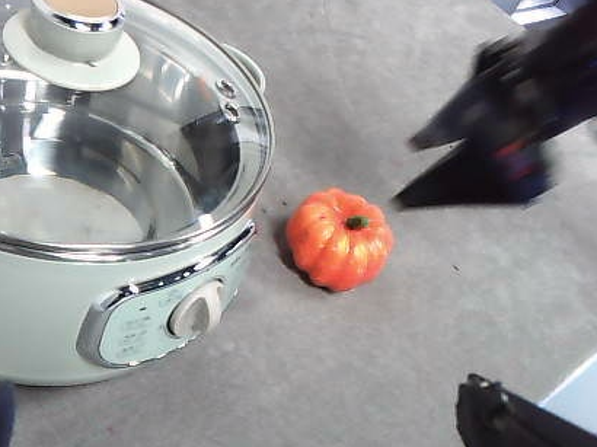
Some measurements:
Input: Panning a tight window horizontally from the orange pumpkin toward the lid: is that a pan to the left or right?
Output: left
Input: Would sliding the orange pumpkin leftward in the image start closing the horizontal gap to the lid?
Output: yes
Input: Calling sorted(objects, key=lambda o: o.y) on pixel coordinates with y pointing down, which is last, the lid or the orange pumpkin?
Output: the orange pumpkin
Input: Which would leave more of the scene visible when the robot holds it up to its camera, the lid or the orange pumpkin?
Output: the orange pumpkin
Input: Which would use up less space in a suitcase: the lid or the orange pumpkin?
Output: the orange pumpkin
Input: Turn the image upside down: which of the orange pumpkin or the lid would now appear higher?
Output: the orange pumpkin
